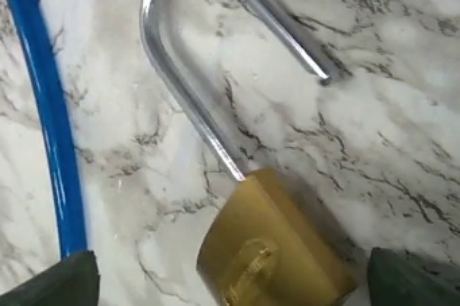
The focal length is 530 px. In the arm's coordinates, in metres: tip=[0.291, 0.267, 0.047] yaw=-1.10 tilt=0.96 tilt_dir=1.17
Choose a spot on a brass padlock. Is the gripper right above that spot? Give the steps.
Brass padlock: at (274, 277)
Where the gripper would land: (258, 254)
Offset right in the picture ≈ 0.005 m
Offset up in the picture ≈ -0.006 m
Picture right, in the arm's axes = (cos(yaw), sin(yaw)) = (cos(-1.10), sin(-1.10)) = (0.454, -0.891)
Picture up, in the arm's axes = (-sin(yaw), cos(yaw)) = (0.891, 0.454)
Move = offset right · picture right + offset up · picture up = 0.005 · (0.454, -0.891) + (-0.006) · (0.891, 0.454) = (-0.003, -0.007) m
Target = tip + move = (0.291, 0.267) + (-0.003, -0.007) = (0.288, 0.260) m
Length of the move = √((-0.003)² + (-0.007)²) = 0.008 m
Lined up (within 0.02 m)? 0.008 < 0.02, so yes
